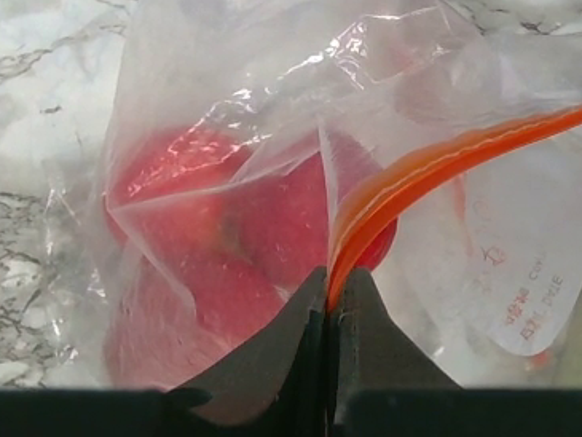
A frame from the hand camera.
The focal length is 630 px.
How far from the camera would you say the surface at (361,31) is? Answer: 0.415 metres
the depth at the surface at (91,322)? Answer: 0.357 metres
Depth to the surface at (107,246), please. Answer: 0.360 metres
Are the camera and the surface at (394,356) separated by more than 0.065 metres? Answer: Yep
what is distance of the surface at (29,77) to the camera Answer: 0.359 metres
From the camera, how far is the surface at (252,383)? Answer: 0.082 metres
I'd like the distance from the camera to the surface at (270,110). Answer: 0.389 metres
